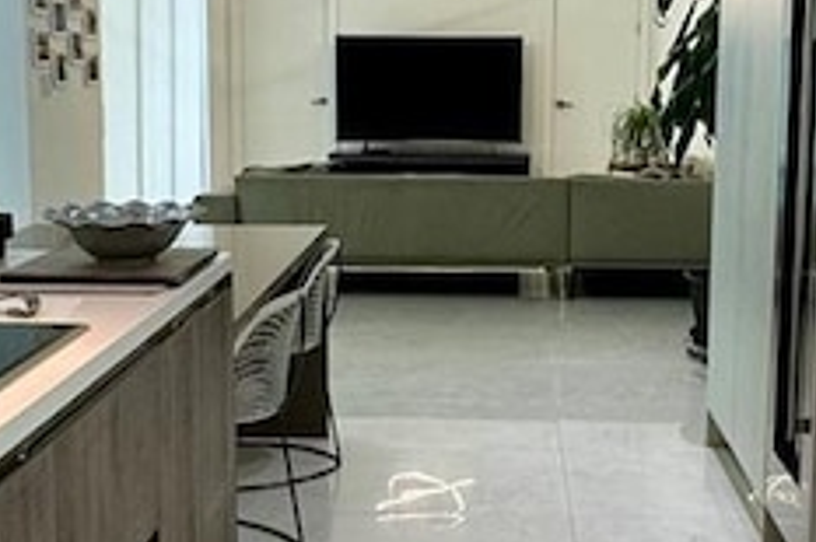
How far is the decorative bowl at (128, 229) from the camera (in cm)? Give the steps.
Edge pixels: (53, 225), (189, 218)
Real span ≈ 30.6 cm
Span in pixels = √((189 - 53)² + (225 - 218)²) = 136 px
Focal length ≈ 1300 px
Depth = focal length · real span / span in pixels = 1300 · 30.6 / 136 = 292.5 cm
